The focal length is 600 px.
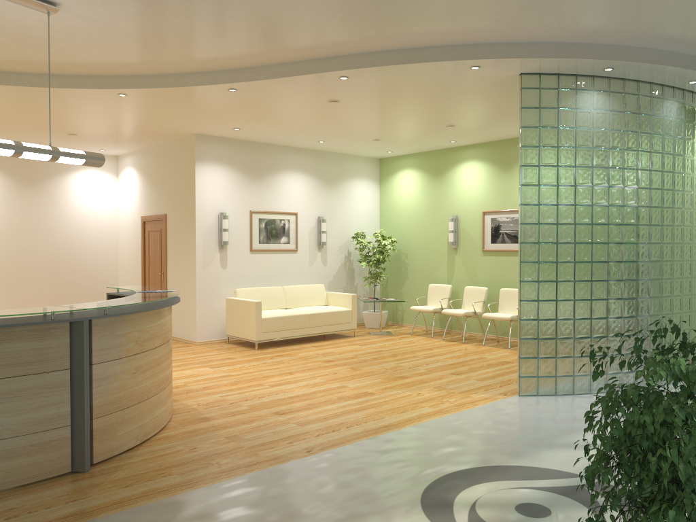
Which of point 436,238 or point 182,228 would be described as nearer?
point 182,228

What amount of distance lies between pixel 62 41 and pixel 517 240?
7115 millimetres

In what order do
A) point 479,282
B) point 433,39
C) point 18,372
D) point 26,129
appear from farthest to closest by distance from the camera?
1. point 479,282
2. point 26,129
3. point 433,39
4. point 18,372

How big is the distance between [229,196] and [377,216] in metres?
3.43

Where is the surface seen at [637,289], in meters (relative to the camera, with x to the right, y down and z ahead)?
(3.15, 0.31, 6.55)

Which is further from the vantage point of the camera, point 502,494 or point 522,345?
point 522,345

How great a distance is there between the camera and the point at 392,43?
227 inches

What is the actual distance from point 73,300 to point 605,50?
32.4ft

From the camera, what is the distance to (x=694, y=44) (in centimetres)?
577

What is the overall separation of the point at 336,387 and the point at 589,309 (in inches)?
112

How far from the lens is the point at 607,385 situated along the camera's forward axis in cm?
149

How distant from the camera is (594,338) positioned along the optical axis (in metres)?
6.38

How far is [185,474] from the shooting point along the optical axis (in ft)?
13.6

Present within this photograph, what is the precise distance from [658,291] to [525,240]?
5.75 ft

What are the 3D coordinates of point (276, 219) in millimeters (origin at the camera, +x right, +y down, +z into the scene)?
(-1257, -721, 10565)

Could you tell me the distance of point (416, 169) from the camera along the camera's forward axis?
37.8ft

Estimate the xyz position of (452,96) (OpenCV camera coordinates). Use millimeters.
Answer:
(1239, -1957, 7158)

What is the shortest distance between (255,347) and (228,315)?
0.75 metres

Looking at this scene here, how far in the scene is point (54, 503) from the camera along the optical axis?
367 cm

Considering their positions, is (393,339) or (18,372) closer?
(18,372)

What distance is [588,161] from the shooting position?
6323 mm

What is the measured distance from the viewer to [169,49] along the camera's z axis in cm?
591

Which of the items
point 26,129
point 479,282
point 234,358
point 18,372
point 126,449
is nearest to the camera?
point 18,372
